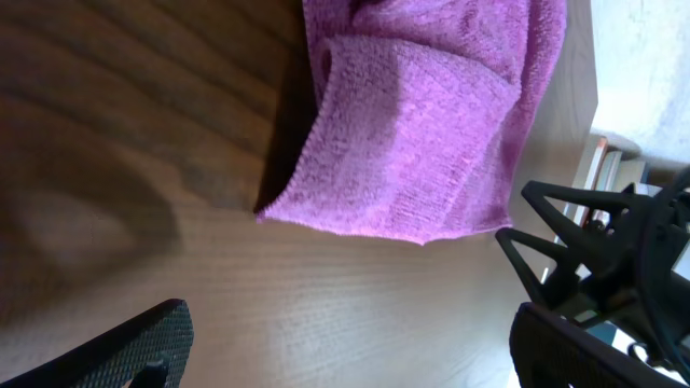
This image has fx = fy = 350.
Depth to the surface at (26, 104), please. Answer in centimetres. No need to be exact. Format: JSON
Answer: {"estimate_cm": 8}
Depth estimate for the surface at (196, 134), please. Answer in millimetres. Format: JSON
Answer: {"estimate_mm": 111}
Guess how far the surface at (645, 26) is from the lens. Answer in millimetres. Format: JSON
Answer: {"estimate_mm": 523}
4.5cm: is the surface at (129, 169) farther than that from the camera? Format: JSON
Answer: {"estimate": true}
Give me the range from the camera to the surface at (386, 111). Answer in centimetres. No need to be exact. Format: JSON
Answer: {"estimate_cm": 15}
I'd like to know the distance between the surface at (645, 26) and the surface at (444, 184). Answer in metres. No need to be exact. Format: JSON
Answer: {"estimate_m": 0.55}
